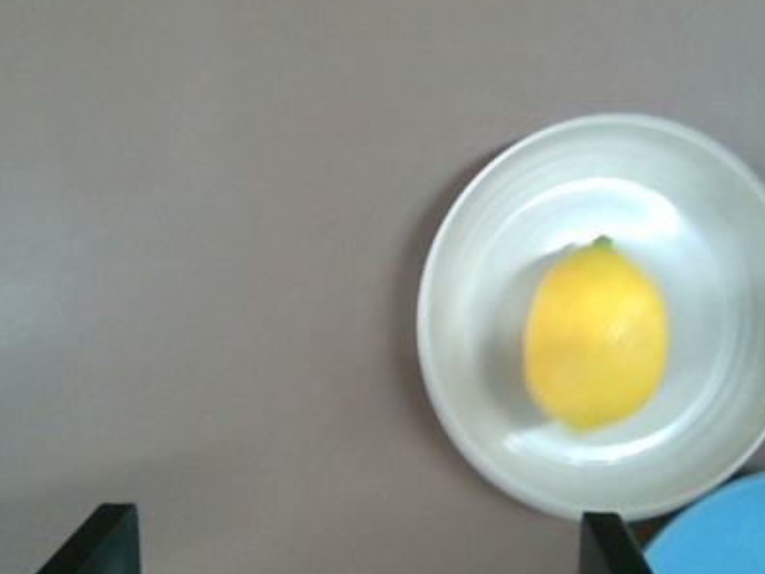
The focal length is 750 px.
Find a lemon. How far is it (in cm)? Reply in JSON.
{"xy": [597, 321], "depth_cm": 32.6}
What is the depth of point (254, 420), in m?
0.368
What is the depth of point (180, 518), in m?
0.363
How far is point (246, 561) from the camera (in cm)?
36.7
